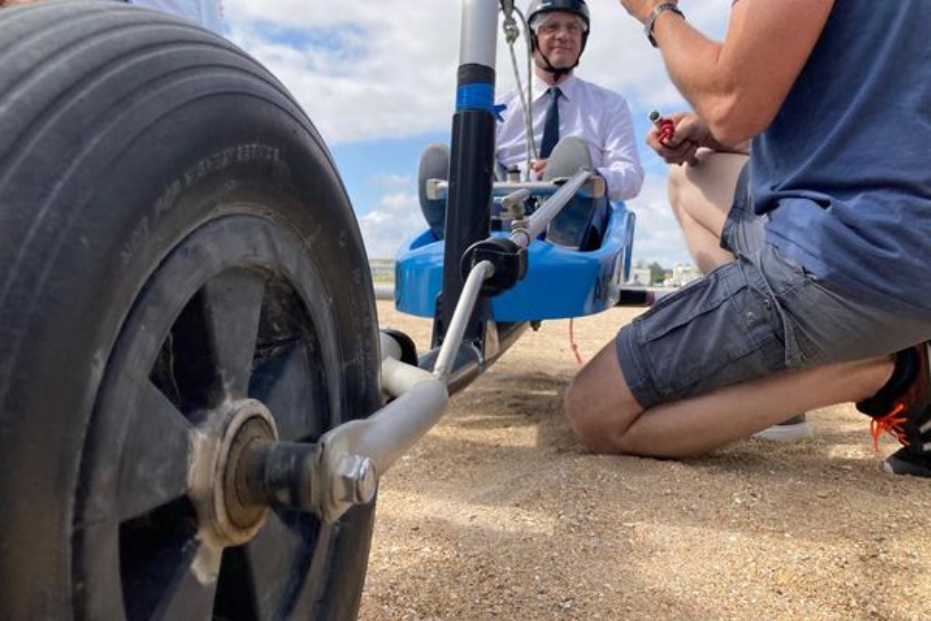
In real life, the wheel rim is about 20.5 centimeters long.
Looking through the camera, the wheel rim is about 62.6 centimeters away.
